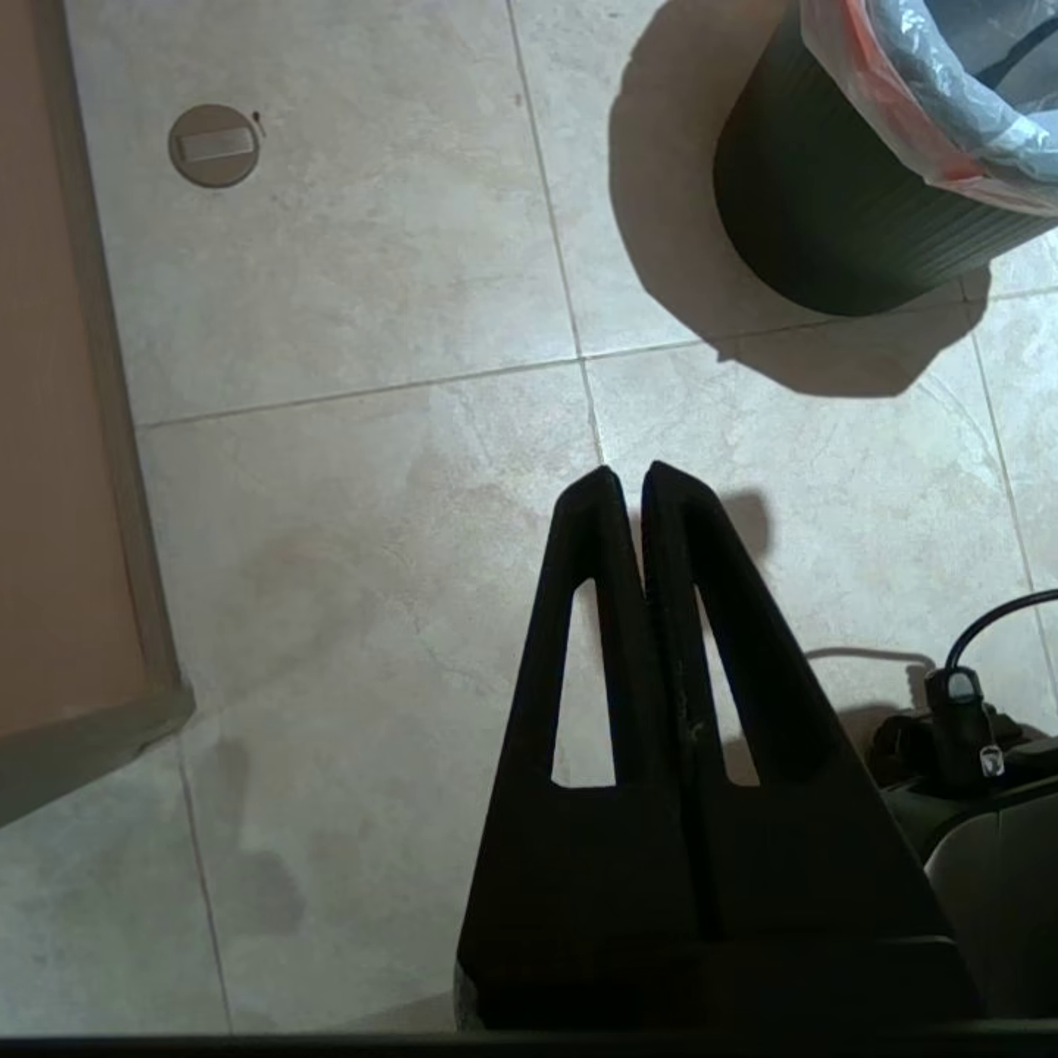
### What does the round floor drain measure across? Tell me briefly.
In reality, the round floor drain is 0.060 meters wide.

